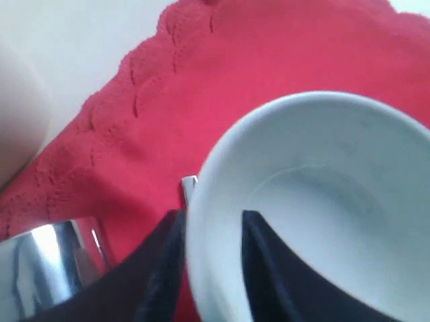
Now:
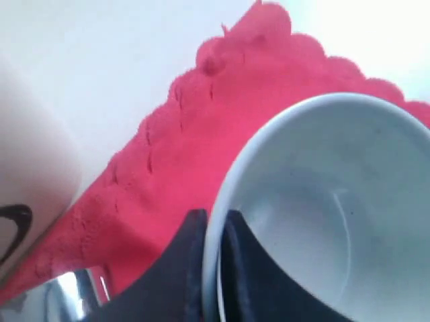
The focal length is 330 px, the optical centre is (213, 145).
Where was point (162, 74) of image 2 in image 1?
[151, 4]
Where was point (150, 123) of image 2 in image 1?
[135, 59]
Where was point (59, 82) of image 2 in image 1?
[23, 9]
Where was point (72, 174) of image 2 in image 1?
[38, 118]
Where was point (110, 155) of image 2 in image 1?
[85, 98]
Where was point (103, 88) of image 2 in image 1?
[78, 17]
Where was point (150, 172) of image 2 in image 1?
[136, 117]
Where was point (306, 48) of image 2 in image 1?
out of view
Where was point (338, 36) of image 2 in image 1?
out of view
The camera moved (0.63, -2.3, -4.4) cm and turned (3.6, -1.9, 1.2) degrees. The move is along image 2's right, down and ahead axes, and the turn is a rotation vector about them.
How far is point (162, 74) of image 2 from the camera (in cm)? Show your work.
Same point in image 1: (151, 4)
Lens distortion: small
Corrected for the turn = (151, 4) rotated by (-3.6, 1.9, -1.2) degrees = (161, 30)
Shift in y = 30 - 74 = -44 px
Pixels from centre = 30 - 145 = -115 px
Depth = (focal length · move down - pixels from centre · move ahead) / shift = (330 · (-2.3) - (-115) · (-4.4)) / (-44) = (-759 - 506) / (-44) = -1265 / (-44) = 28.8 cm
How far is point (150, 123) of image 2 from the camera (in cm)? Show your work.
Same point in image 1: (135, 59)
Lens distortion: small
Corrected for the turn = (135, 59) rotated by (-3.6, 1.9, -1.2) degrees = (146, 83)
Shift in y = 83 - 123 = -40 px
Pixels from centre = 83 - 145 = -62 px
Depth = (focal length · move down - pixels from centre · move ahead) / shift = (330 · (-2.3) - (-62) · (-4.4)) / (-40) = (-759 - 272.8) / (-40) = -1031.8 / (-40) = 25.8 cm
